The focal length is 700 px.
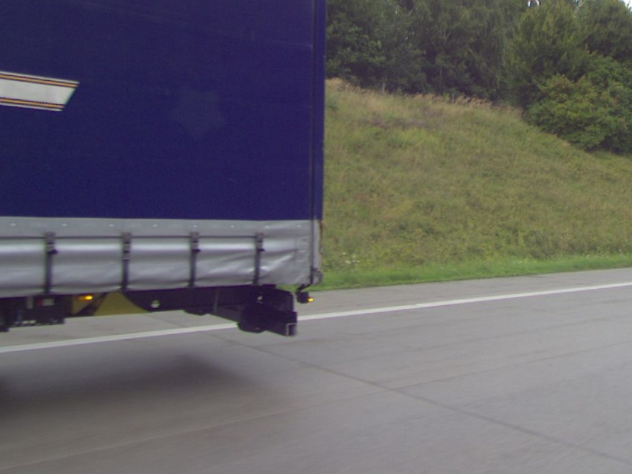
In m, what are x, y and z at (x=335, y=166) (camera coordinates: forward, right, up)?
(24.87, 0.75, 2.38)

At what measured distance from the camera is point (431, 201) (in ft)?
78.8

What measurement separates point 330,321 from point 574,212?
801 inches

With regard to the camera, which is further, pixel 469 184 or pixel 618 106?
pixel 618 106

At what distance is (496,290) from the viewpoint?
13.3 meters

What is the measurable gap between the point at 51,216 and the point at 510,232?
1982cm

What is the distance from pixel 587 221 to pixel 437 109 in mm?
12104

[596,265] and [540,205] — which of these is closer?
[596,265]

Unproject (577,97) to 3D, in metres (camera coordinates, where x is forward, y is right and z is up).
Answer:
(38.58, 14.96, 7.64)

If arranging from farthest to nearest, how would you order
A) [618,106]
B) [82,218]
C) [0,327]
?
[618,106] → [0,327] → [82,218]

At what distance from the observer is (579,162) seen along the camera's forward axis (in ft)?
114

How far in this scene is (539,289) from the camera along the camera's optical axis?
13.3 m

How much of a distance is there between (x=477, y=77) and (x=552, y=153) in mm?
24311

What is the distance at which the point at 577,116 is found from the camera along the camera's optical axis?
38188 mm

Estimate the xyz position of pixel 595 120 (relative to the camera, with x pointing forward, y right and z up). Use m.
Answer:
(38.34, 15.92, 6.37)

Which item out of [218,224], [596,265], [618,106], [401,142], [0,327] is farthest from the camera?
[618,106]

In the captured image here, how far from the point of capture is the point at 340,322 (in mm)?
9498

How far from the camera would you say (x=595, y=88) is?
38815 mm

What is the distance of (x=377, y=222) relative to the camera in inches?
841

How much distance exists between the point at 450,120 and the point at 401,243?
1719 cm

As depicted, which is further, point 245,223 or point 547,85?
point 547,85

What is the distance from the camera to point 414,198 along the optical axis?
23.9m

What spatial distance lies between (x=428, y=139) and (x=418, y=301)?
19.2 metres
